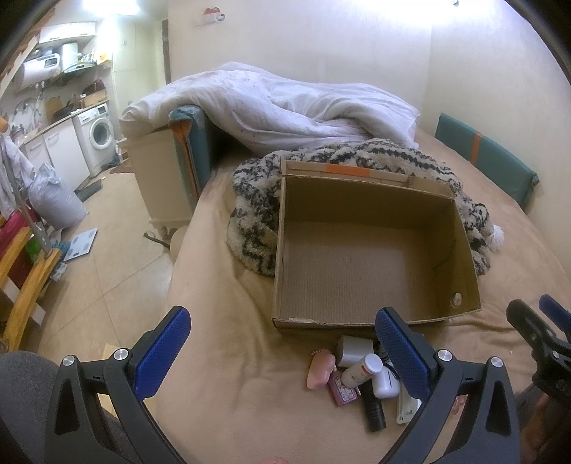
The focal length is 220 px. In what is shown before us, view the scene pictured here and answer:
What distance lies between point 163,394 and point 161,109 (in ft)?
2.28

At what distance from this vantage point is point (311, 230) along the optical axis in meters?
0.37

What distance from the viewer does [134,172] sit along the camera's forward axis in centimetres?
77.8

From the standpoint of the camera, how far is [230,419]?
7.52 inches

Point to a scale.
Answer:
(83,243)

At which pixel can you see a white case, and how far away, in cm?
(385, 384), 19.5 cm

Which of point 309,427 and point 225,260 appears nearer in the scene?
point 309,427

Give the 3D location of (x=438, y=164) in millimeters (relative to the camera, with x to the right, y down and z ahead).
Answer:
(474, -239, 518)

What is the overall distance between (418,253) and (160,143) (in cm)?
85.6

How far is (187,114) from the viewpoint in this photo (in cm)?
43.1

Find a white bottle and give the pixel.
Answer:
(361,370)

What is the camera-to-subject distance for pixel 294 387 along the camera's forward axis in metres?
0.23

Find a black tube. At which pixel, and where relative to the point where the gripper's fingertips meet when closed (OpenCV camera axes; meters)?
(373, 410), offset (0.108, 0.166, 0.059)

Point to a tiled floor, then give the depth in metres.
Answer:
(107, 257), 0.955 metres

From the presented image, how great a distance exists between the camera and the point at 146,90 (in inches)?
90.53

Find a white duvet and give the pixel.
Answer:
[278,104]

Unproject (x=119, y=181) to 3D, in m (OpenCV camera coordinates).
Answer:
(-1.559, -0.590, 1.615)

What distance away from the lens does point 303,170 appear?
0.45 m

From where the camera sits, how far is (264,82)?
39.86 inches

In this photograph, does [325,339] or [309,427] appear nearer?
[309,427]

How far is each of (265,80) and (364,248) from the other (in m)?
1.19

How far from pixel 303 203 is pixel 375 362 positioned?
241 millimetres

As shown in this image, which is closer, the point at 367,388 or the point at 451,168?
the point at 367,388
